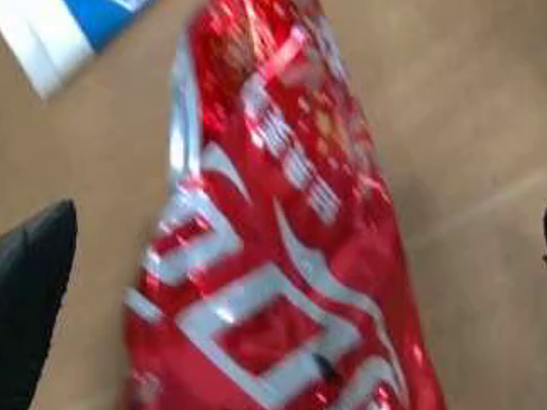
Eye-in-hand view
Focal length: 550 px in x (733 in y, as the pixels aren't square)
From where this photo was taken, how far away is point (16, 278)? Roughly 9.0 centimetres.
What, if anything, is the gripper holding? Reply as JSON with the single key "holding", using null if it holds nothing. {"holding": null}
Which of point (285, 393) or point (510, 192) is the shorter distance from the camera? Point (285, 393).
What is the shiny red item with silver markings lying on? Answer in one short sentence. It is lying on a tan-brown surface.
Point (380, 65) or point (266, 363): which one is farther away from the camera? Point (380, 65).
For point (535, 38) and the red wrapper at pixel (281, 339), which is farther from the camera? Point (535, 38).
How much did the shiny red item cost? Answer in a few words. Can't tell from the photo.
